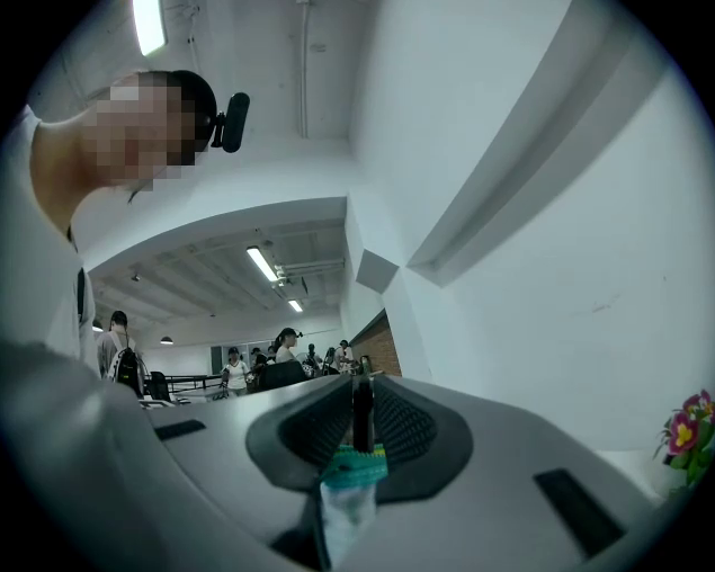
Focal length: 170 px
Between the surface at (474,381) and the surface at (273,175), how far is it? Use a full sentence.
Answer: In the real scene, the surface at (273,175) and the surface at (474,381) are separated by 190.3 cm, point to point.
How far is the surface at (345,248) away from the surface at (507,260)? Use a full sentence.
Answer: distance from the surface at (345,248) to the surface at (507,260) is roughly 271.0 cm
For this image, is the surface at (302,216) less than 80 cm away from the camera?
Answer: no
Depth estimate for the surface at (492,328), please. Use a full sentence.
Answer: The camera is separated from the surface at (492,328) by 52.7 cm.
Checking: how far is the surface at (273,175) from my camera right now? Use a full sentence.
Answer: The range from the camera to the surface at (273,175) is 118.4 cm.
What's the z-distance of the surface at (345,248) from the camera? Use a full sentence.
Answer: From the lens, the surface at (345,248) is about 299.1 cm away.
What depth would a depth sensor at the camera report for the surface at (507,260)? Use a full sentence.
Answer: In camera coordinates, the surface at (507,260) has a depth of 44.2 cm.
